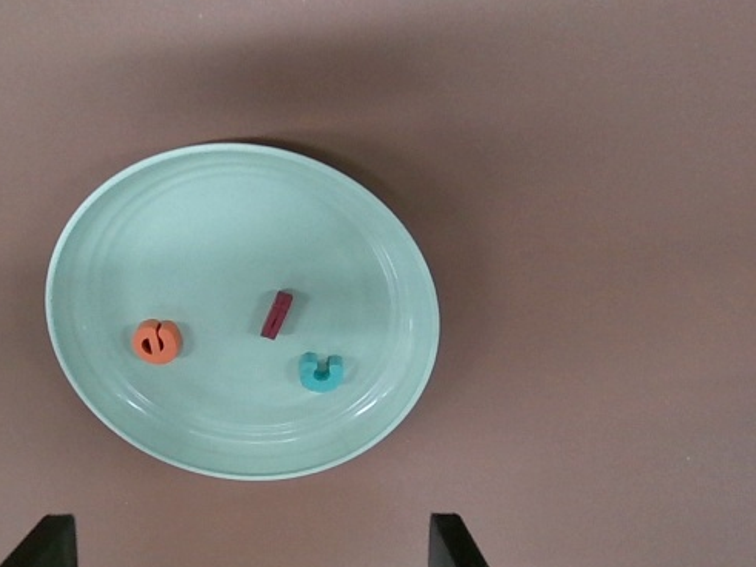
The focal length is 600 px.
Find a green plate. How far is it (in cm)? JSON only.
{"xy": [193, 236], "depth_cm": 29.8}
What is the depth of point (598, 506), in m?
0.387
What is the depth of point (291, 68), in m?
0.263
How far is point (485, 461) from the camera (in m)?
0.371
